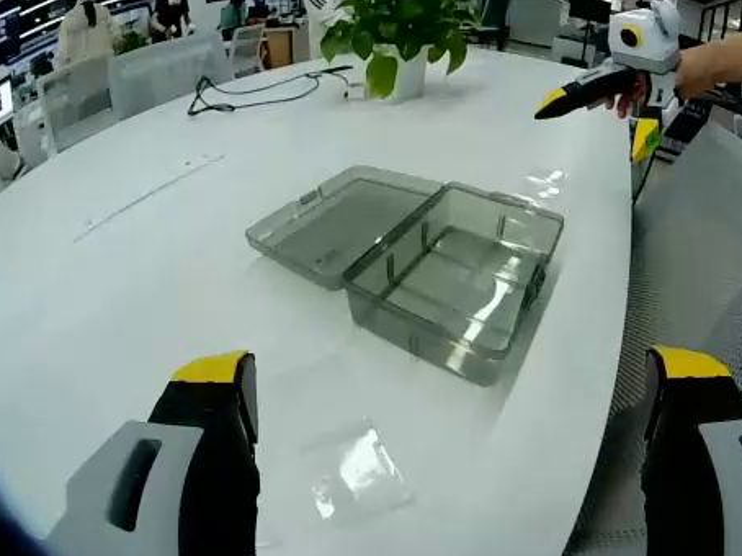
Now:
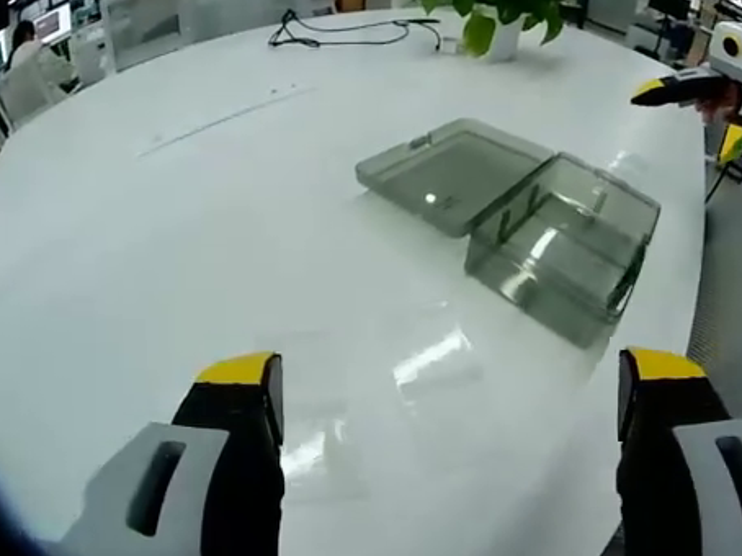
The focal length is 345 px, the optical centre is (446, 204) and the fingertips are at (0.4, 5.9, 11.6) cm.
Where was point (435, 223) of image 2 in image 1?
[316, 279]
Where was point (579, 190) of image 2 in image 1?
[477, 218]
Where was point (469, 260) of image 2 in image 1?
[357, 311]
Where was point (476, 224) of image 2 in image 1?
[353, 275]
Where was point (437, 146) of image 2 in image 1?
[329, 198]
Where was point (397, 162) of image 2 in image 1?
[288, 222]
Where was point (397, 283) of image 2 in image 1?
[291, 344]
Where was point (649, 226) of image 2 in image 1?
[551, 243]
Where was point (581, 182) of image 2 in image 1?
[477, 209]
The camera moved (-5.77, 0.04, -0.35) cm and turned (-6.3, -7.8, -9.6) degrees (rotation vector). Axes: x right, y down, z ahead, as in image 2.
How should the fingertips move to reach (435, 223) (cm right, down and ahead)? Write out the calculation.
In image 1: (316, 279)
Lens distortion: too large to triangulate
Depth by eye ~ 24.3 cm
Right of the camera = (x - centre x) * depth / focal length = (435 - 446) * 24.3 / 345 = -0.8 cm
Down from the camera = (y - centre y) * depth / focal length = (223 - 204) * 24.3 / 345 = 1.3 cm
Offset = (right, down, depth) - fingertips = (-0.8, 1.3, 24.3) - (0.4, 5.9, 11.6) = (-1.2, -4.6, 12.7) cm
Is that point where the fingertips would close? no
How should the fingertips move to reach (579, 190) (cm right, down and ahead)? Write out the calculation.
In image 1: (477, 218)
Lens distortion: too large to triangulate
Depth by eye ~ 32.3 cm
Right of the camera ~ 13.1 cm
Down from the camera ~ -1.3 cm
Offset = (right, down, depth) - fingertips = (13.1, -1.3, 32.3) - (0.4, 5.9, 11.6) = (12.7, -7.2, 20.7) cm
Is that point where the fingertips would close? no
